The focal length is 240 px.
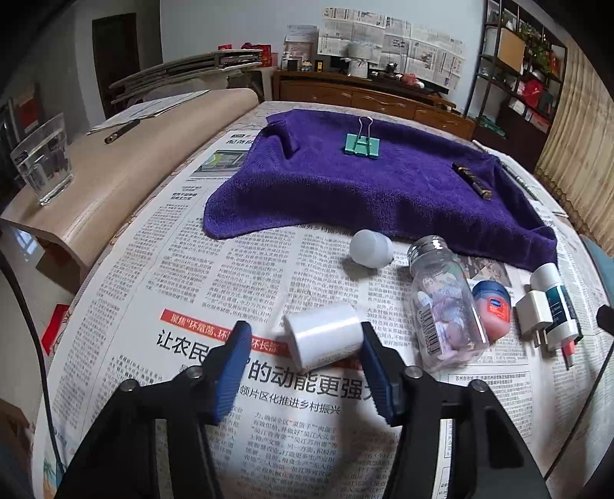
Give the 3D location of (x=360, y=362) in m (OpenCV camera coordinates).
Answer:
(0.028, 0.047, 0.109)

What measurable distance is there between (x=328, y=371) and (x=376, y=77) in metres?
2.12

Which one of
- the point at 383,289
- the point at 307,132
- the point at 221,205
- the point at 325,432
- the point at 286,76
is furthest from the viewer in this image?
the point at 286,76

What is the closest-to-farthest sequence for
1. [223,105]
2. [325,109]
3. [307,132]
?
[307,132], [223,105], [325,109]

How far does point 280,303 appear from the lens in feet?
0.45

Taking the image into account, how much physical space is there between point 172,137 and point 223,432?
1.024 ft

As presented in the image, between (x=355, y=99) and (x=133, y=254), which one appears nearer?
(x=133, y=254)

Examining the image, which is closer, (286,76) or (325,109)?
(325,109)

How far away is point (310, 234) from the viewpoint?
0.573 ft

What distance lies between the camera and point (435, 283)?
0.12 meters

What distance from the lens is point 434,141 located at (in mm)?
277

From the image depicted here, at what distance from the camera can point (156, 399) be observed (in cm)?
6.1

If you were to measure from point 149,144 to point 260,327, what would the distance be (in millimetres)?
256

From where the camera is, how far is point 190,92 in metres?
0.94

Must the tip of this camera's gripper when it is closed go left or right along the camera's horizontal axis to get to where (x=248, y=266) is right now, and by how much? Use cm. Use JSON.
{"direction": "left", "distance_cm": 3.6}

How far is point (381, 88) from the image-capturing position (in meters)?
1.48

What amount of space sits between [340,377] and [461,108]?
2.73m

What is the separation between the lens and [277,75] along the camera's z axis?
149.5 cm

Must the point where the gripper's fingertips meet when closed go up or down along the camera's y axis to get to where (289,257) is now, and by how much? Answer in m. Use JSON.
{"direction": "up", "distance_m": 0.041}

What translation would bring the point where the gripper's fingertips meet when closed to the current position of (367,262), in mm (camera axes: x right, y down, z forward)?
(40, -38, 11)

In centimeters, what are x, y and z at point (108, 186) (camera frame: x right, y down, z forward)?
(-19.0, -7.9, 16.1)

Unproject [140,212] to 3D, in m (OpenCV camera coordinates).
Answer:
(-0.165, -0.056, 0.194)

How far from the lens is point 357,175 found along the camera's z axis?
0.737 feet

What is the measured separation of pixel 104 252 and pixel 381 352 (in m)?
0.23

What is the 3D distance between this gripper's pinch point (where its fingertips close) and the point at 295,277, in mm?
35

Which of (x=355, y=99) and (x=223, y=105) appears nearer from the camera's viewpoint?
(x=223, y=105)

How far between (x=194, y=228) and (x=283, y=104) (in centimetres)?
43.9
